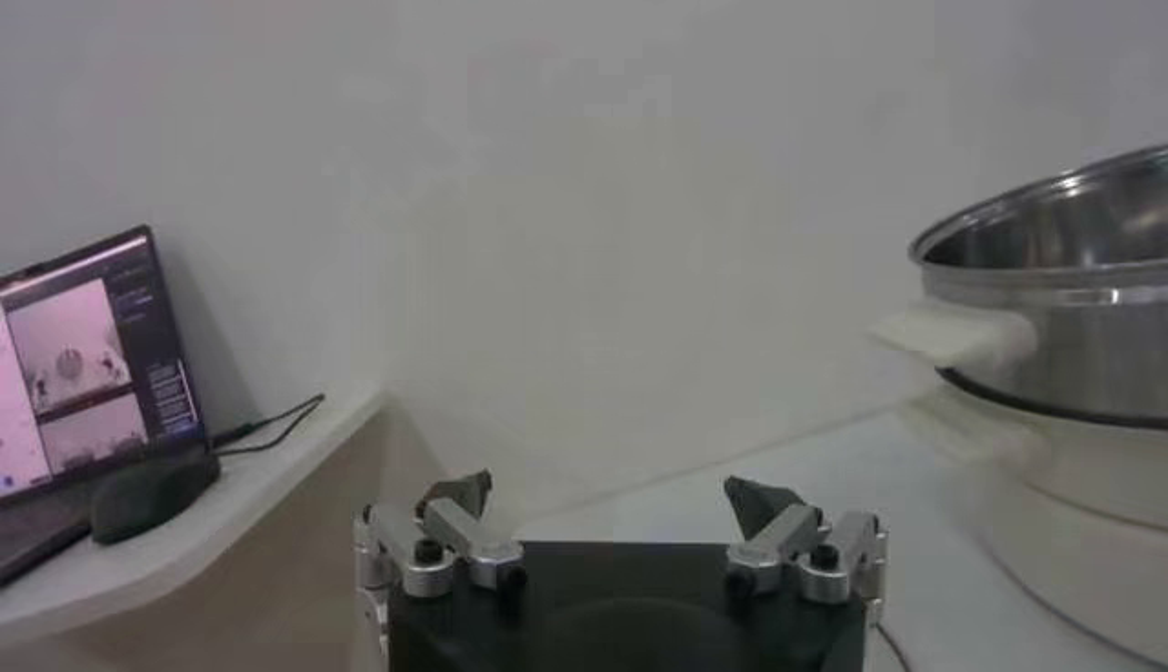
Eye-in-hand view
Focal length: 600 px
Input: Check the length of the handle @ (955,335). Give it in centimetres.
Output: roughly 8.2 centimetres
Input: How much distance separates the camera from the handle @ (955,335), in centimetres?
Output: roughly 30.0 centimetres
